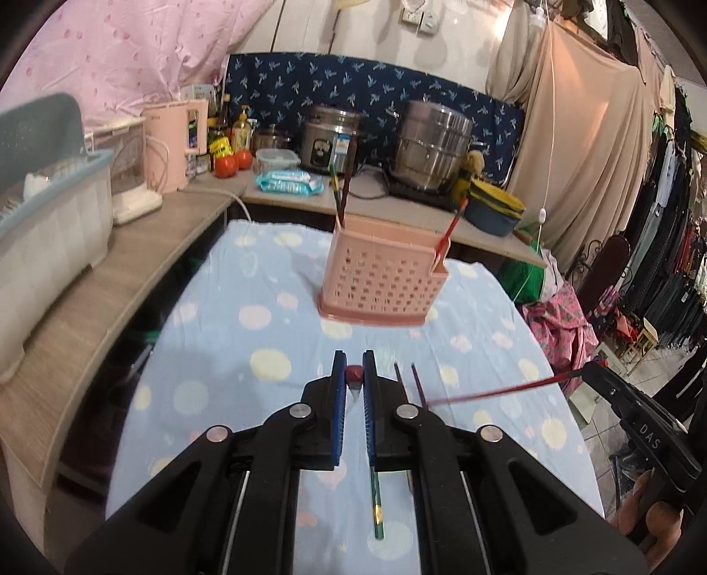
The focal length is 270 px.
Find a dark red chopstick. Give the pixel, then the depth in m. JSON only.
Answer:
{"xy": [354, 374], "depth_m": 0.118}

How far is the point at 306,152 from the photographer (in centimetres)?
91.0

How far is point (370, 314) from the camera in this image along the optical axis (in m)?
0.421

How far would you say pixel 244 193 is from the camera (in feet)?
2.300

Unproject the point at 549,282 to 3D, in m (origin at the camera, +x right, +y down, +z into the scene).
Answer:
(0.864, -0.019, 0.975)

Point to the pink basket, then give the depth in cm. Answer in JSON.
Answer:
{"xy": [382, 283], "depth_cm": 39.2}

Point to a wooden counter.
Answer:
(111, 288)

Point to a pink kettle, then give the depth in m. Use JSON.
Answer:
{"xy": [177, 142], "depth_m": 0.511}

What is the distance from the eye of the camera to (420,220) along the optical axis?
2.628ft

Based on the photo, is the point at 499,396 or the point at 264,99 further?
the point at 264,99

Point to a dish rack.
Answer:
(49,230)

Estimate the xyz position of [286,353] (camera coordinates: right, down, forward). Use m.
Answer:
(-0.089, 0.088, 0.347)

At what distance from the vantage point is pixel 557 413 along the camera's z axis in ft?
1.124

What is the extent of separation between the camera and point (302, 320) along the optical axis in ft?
1.308

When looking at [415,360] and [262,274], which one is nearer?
[415,360]

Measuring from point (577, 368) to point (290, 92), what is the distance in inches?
68.56

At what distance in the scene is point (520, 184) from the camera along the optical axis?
107.9 centimetres

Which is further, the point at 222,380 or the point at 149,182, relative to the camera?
the point at 149,182

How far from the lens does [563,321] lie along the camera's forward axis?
91.8 centimetres

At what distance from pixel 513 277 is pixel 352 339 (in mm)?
918

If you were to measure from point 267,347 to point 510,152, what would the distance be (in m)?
1.318

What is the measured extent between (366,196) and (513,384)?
70.7 centimetres

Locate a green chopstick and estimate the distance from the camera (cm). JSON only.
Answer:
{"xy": [376, 500], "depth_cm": 21.7}
